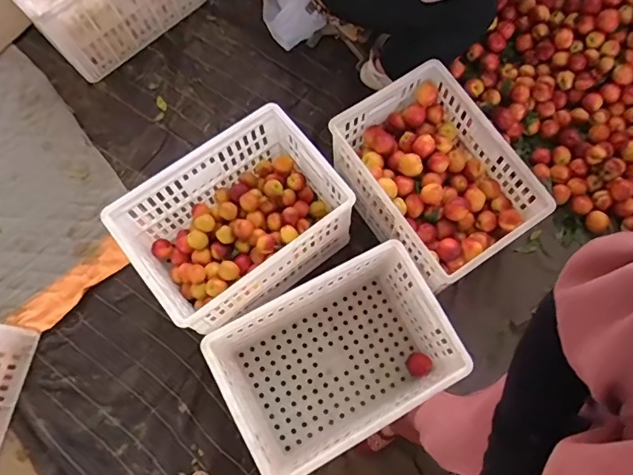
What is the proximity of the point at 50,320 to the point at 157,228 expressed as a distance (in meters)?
0.39

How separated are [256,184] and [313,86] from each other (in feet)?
1.45

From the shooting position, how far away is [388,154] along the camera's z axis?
1.29 metres

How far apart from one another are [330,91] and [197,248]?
719 millimetres

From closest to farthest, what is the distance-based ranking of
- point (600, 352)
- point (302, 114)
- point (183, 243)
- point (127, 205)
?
1. point (600, 352)
2. point (127, 205)
3. point (183, 243)
4. point (302, 114)

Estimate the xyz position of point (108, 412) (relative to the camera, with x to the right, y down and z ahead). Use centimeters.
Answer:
(-54.5, 46.5, 130.5)

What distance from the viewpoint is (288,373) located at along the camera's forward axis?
4.283 ft

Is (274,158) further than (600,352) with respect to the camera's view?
Yes

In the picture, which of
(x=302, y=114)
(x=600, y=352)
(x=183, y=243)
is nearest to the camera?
(x=600, y=352)

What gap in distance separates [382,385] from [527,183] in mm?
664

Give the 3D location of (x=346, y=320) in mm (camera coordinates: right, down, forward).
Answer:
(90, 238, 1357)

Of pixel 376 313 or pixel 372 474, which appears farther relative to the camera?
pixel 376 313

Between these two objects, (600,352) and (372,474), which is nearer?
(600,352)

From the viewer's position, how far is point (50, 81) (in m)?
1.61

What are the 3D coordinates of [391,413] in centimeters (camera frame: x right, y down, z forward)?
(16.4, 38.1, 101.2)

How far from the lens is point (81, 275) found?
4.645 feet

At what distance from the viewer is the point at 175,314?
42.93 inches

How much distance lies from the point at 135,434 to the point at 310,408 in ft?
1.50

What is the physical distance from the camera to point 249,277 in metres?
1.22

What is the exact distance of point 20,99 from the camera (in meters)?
1.59

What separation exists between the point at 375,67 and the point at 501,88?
412 mm

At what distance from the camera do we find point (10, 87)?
1601 millimetres

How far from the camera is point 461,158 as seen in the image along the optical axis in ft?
4.15
